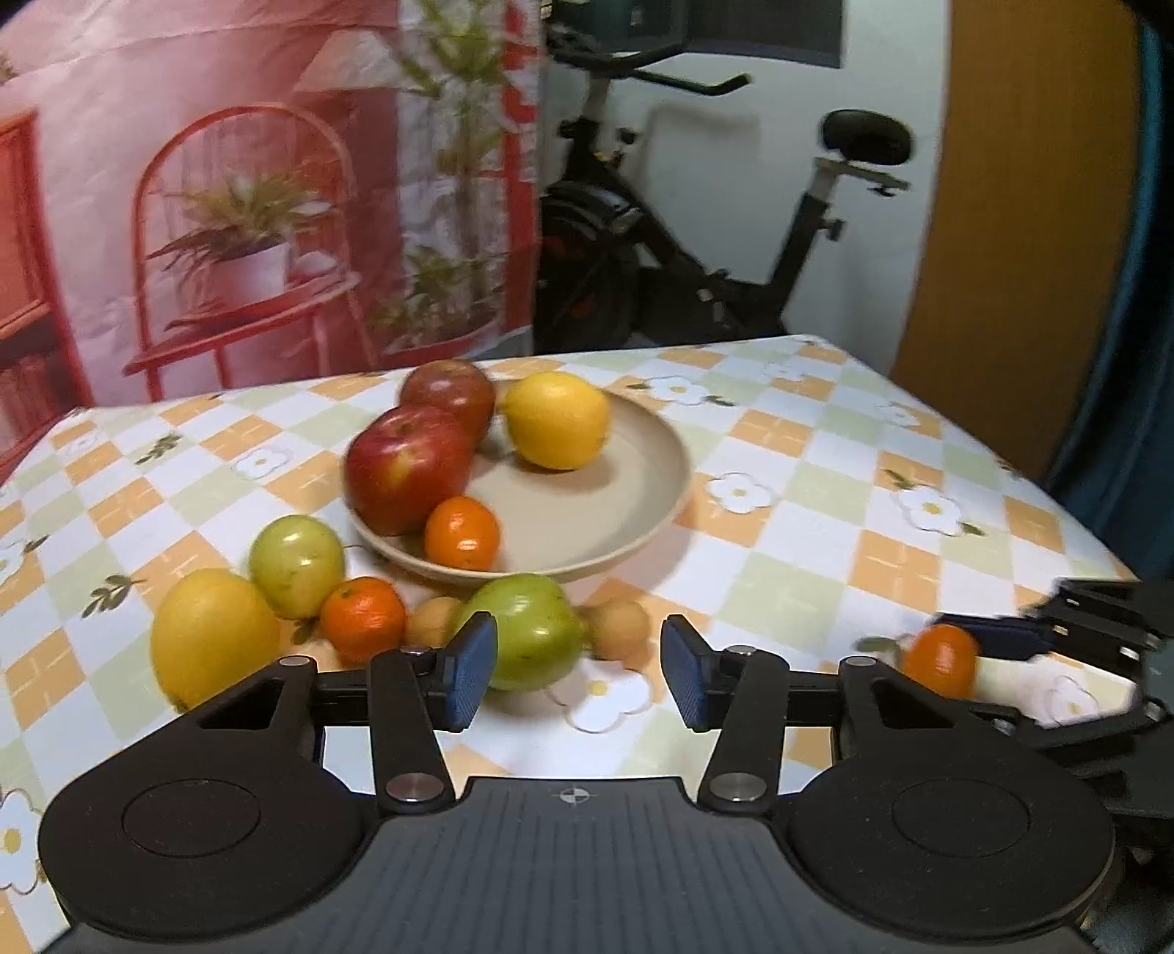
Would choosing the tangerine at <365, 617> be an error if the request was for whichever of the tangerine at <365, 617> and the lemon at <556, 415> is further left in the image?
A: yes
B: no
B
Which would a tape measure from the camera show a bigger reading for, the lemon or the tangerine at <365, 617>?
A: the tangerine
B: the lemon
B
If a grayscale depth render shows close things white and distant things black, which would be blacker, the tangerine at <365, 617> or the lemon?
A: the tangerine
B: the lemon
B
False or true: from the camera, it is false that the lemon is right of the tangerine at <365, 617>?
A: false
B: true
A
If the photo is trimmed a little at a time from the top, which of the lemon or the tangerine at <365, 617> gets cut off first?
A: the tangerine
B: the lemon
B
